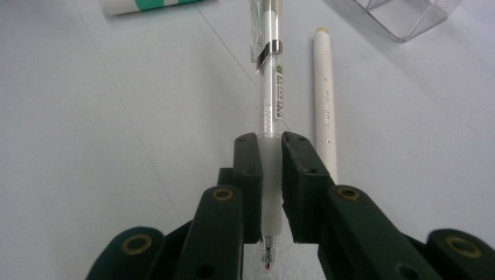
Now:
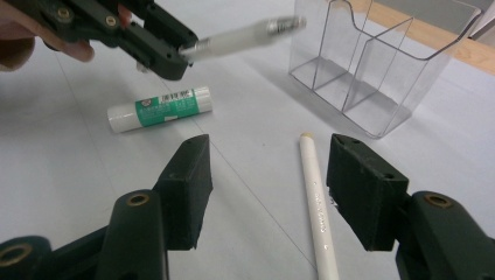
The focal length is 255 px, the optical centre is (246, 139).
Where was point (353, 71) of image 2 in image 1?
out of view
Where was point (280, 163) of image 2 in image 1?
[290, 60]
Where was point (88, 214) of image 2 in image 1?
[85, 96]
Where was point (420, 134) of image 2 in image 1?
[452, 41]
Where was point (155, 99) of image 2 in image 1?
out of view
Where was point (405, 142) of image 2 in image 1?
[432, 48]
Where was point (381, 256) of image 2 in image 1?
[382, 155]
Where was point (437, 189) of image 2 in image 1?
[455, 98]
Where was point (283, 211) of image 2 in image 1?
[287, 107]
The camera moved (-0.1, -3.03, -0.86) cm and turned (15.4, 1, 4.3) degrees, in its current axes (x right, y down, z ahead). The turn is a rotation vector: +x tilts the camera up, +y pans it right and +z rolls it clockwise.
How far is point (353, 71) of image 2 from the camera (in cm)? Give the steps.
Same point in image 1: out of view, so can't triangulate
Estimated depth ≈ 21.5 cm
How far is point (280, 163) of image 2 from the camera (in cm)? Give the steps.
Same point in image 1: (290, 60)
Lens distortion: small
Without the rotation = (290, 60) rotated by (-15.4, -1, -4.3) degrees = (280, 128)
Disparity in y = 128 − 163 = -35 px
Pixels from centre = 128 − 139 = -11 px
Depth = (focal length × move down − pixels from centre × move ahead) ÷ disparity = (255 × (-3.03) − (-11) × (-0.86)) ÷ (-35) = (-772.65 − 9.46) ÷ (-35) = -782.11 ÷ (-35) = 22.3 cm
